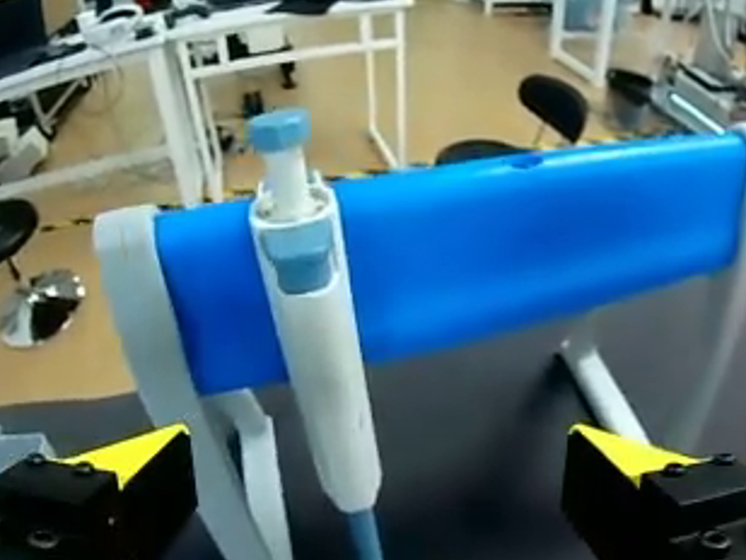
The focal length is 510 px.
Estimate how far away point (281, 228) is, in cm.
13.1
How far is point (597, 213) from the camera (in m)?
0.19
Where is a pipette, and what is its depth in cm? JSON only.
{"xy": [307, 343], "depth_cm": 14.6}
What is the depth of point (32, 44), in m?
1.43
